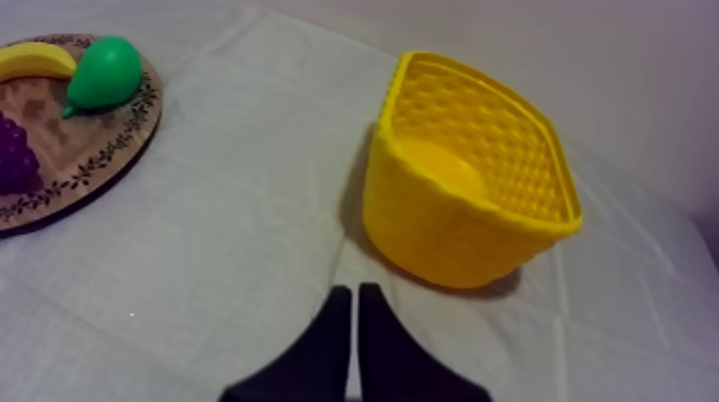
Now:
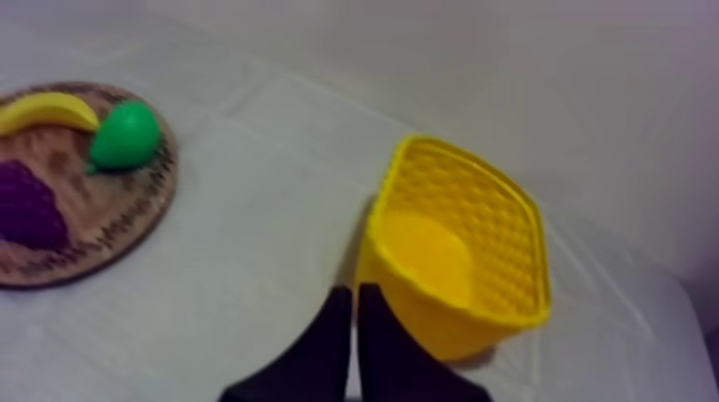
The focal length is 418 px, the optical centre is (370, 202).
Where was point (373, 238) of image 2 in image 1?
[385, 139]
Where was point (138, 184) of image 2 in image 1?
[118, 121]
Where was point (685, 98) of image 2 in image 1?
[686, 24]
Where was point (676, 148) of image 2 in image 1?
[680, 76]
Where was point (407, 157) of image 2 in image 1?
[409, 76]
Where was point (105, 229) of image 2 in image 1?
[82, 167]
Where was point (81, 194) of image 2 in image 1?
[58, 137]
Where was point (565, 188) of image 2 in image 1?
[570, 121]
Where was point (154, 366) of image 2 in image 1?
[138, 310]
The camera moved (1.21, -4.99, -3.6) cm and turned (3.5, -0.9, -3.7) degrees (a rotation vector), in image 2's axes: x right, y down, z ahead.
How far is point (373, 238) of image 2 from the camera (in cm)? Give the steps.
Same point in image 1: (385, 139)
Lens distortion: small
Without the rotation = (385, 139) rotated by (-3.5, 0.9, 3.7) degrees = (395, 166)
Parallax in y = 166 - 238 = -72 px
Pixels from centre = 166 - 202 = -36 px
Depth = (focal length * move down - pixels from centre * move ahead) / parallax = (418 * (-4.99) - (-36) * (-3.6)) / (-72) = (-2085.82 - 129.6) / (-72) = -2215.42 / (-72) = 30.8 cm
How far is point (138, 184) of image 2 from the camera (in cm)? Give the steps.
Same point in image 1: (118, 121)
Lens distortion: too large to triangulate
Depth by eye ≈ 36.1 cm
